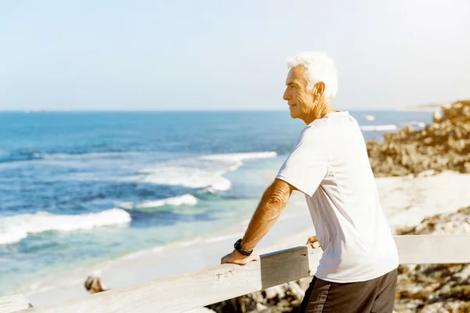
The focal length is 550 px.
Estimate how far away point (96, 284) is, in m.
7.918
